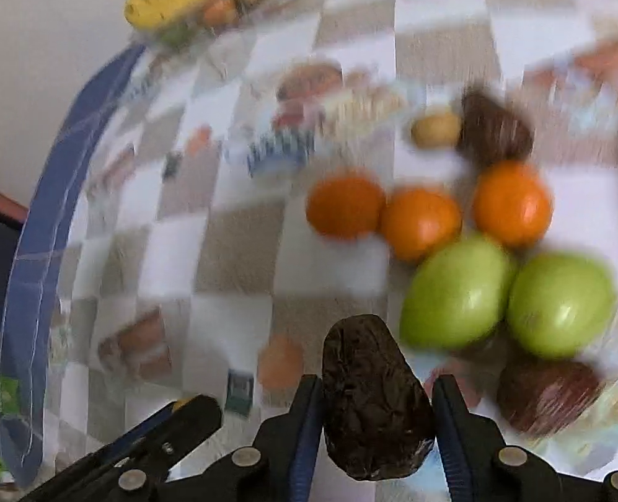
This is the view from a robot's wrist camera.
**Question:** Depth of point <365, 56> from the viewer (cm)? A rough figure will do. Format: JSON
**Answer:** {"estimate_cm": 24}

**Question:** Let me know how far beyond point <203, 263> point <186, 91> sits along the viewing direction. (in cm) A rough figure will do. Format: JSON
**Answer:** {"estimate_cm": 10}

**Question:** Tell me how far into the scene point <316, 69> sits, measured from the camera. (in cm) A rough figure will do. Format: JSON
**Answer:** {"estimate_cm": 26}

**Question:** So how far away from us is point <89, 450> in this picture (cm)? A rough figure will do. Format: JSON
**Answer:** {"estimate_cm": 26}

**Question:** How far from the camera would you say point <473, 158> is (cm)? A rough figure will do. Format: JSON
**Answer:** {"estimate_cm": 18}

